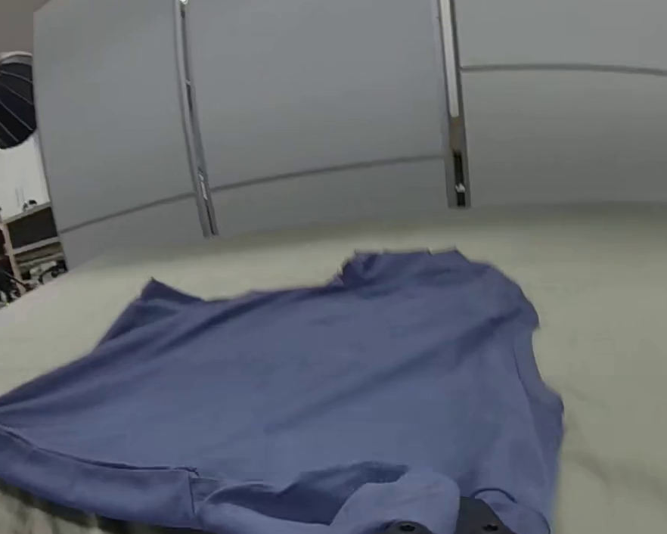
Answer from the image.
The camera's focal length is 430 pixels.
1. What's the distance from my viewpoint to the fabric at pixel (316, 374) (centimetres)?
37.3 centimetres
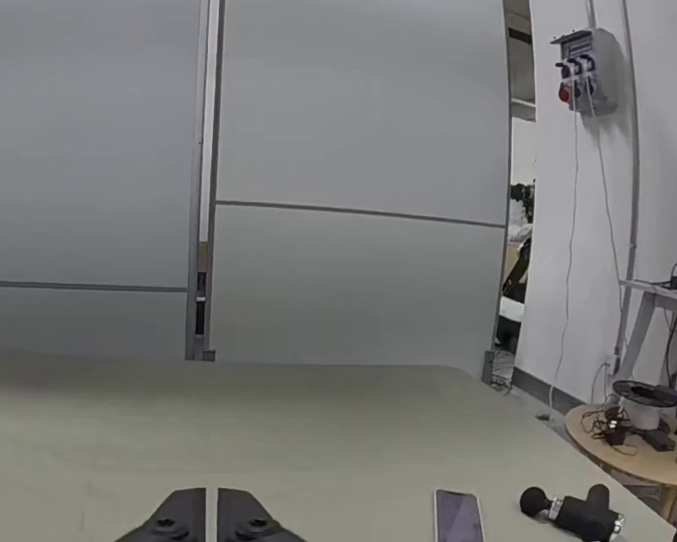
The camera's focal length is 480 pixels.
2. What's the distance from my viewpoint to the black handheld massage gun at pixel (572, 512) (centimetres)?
63.7 centimetres
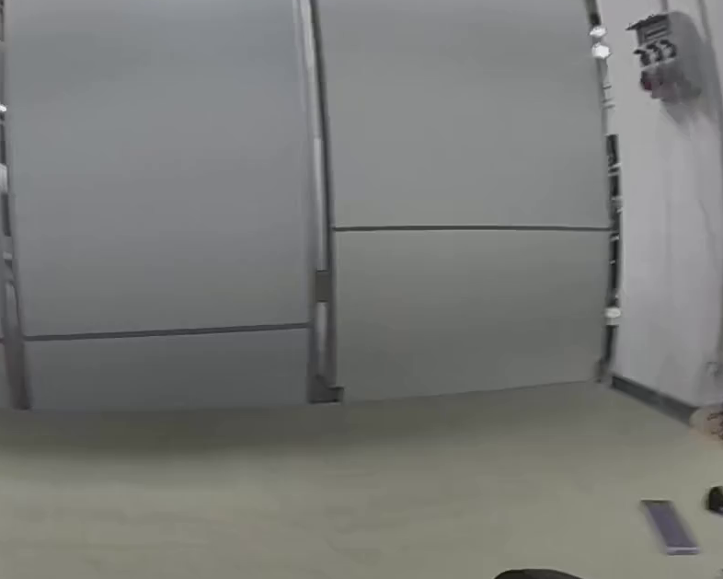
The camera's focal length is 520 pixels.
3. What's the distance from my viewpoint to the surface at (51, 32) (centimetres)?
135.0 centimetres
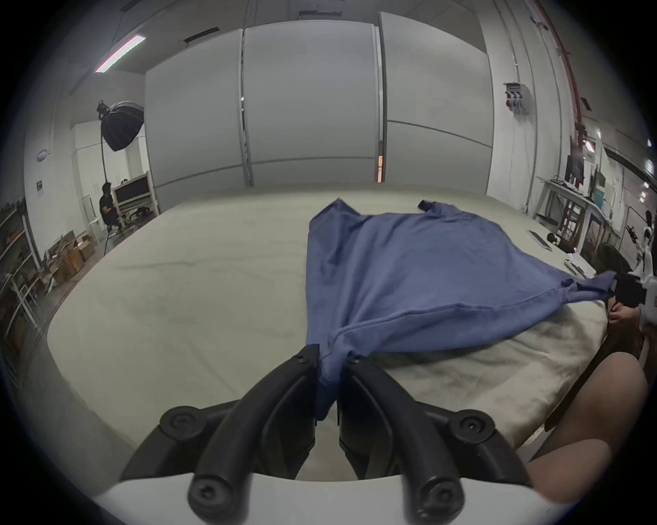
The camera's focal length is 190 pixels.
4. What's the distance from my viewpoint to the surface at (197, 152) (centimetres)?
114.0 centimetres
